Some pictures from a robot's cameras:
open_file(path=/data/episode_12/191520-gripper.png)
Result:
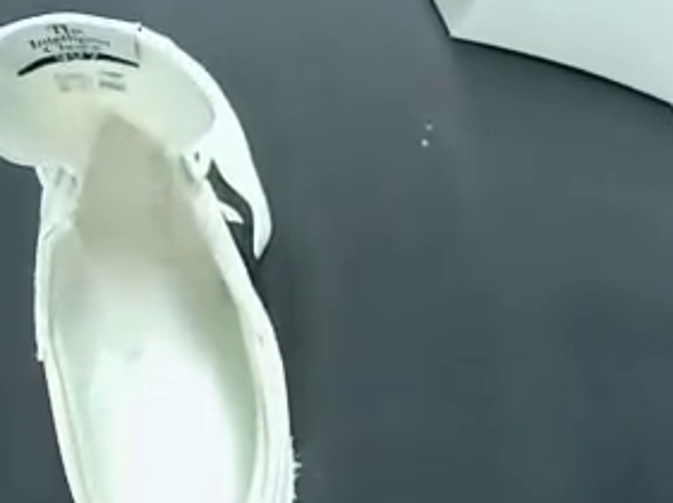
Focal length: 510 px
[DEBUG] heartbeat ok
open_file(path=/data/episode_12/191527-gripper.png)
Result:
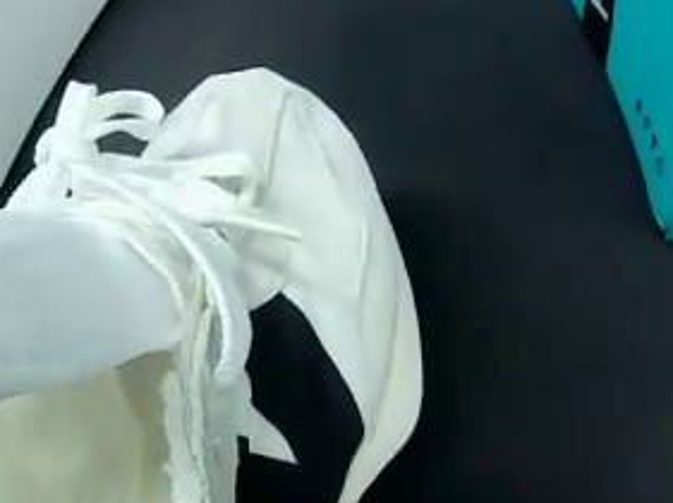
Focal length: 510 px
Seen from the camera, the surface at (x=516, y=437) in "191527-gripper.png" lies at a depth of 182mm.
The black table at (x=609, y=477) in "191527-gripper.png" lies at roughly 168mm from the camera.
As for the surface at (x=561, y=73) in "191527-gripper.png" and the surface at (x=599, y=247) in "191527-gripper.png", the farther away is the surface at (x=561, y=73) in "191527-gripper.png".
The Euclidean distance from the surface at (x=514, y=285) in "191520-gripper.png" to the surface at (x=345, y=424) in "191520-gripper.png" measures 138mm.
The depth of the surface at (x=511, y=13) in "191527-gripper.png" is 330mm.
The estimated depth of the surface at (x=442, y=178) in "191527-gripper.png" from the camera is 252mm.
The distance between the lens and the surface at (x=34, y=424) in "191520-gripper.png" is 205mm.
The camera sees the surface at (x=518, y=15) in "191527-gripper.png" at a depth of 328mm.
